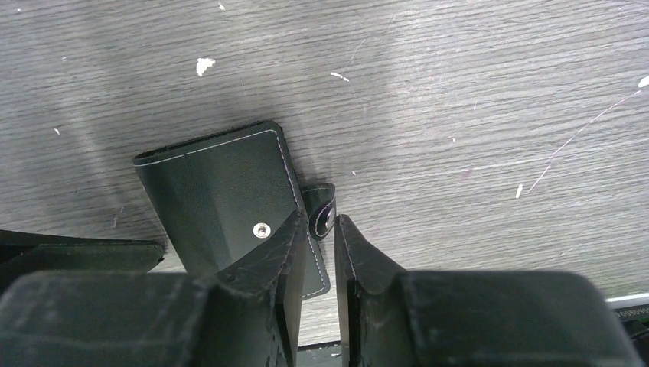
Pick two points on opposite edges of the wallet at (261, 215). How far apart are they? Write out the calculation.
Actual span: about 9.0 cm
Edge pixels: (171, 239), (333, 197)
Span in pixels = sqrt((333 - 171)^2 + (239 - 197)^2) = 167 px
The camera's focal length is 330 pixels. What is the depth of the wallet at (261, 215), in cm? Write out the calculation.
Depth = focal length * actual span / span in pixels = 330 * 9.0 / 167 = 17.8 cm
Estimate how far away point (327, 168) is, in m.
0.18
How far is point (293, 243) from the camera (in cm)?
10.7
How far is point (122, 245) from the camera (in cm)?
17.3
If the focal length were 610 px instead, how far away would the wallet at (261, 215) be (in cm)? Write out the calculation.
Depth = focal length * actual span / span in pixels = 610 * 9.0 / 167 = 32.9 cm
